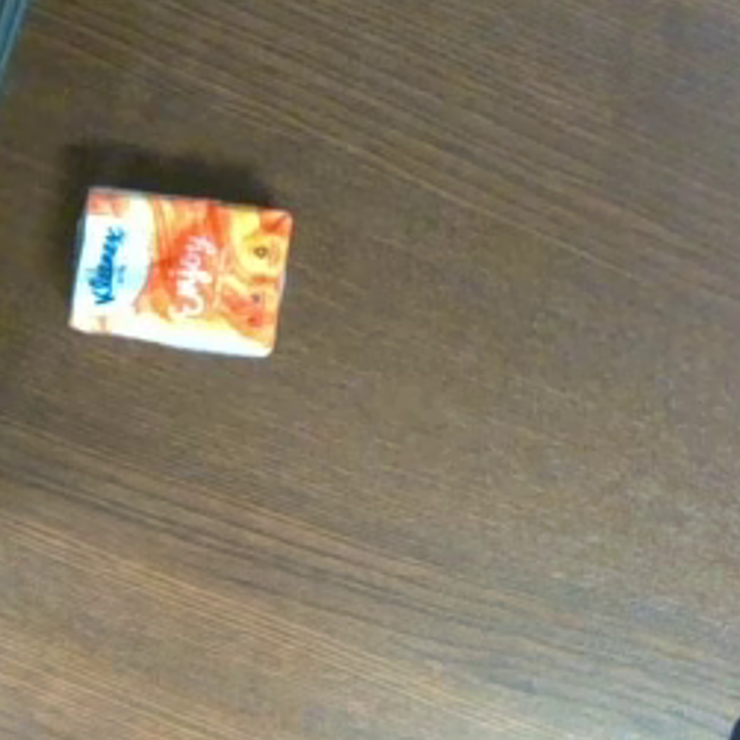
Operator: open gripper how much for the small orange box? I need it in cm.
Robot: 7.4
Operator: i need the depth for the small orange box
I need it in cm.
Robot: 34.5
